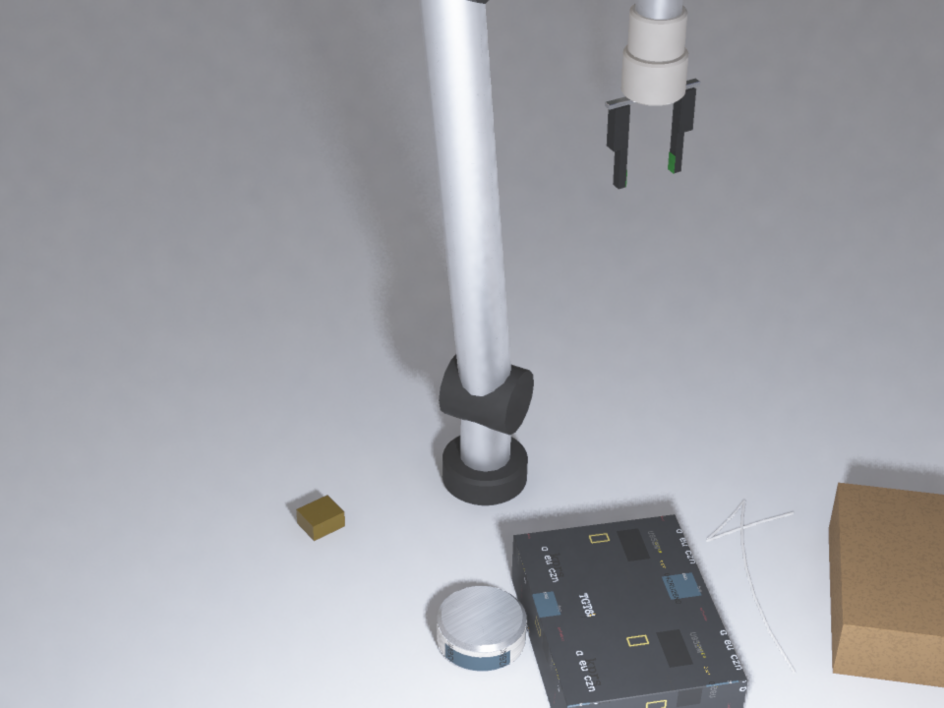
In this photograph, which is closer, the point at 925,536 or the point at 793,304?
the point at 925,536

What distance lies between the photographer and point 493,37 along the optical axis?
2.544 meters

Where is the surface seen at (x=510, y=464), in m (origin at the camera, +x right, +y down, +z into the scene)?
(0.041, 0.117, 1.655)

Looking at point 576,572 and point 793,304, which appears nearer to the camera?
point 576,572

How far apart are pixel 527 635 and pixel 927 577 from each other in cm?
38.3

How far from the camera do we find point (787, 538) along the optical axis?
5.319 feet

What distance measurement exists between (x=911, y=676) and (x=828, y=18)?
145.6cm

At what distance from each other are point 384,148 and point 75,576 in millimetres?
902

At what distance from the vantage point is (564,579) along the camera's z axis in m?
1.483

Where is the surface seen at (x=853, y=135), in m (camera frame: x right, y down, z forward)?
(0.559, -0.321, 2.303)

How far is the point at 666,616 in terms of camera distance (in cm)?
144.7

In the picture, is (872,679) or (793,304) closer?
(872,679)

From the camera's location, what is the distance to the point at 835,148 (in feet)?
7.446

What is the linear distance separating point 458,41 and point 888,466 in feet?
2.438

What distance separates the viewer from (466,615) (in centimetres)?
148.2

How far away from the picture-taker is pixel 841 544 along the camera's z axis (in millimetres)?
1520

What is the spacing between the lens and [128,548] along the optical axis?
1597 mm
